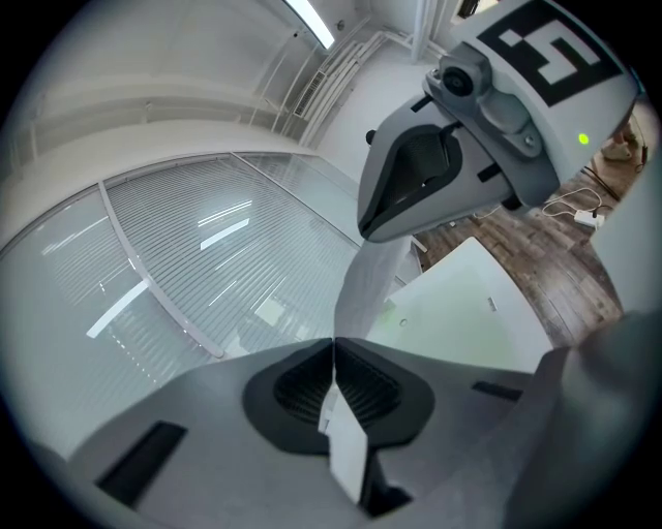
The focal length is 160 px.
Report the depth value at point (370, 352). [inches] 3.2 inches
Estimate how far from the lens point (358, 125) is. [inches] 82.0 inches
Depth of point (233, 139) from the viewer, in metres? 1.113 metres
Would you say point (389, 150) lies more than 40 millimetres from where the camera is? Yes
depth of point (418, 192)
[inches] 3.4 inches
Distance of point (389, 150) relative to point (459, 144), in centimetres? 4.8 centimetres
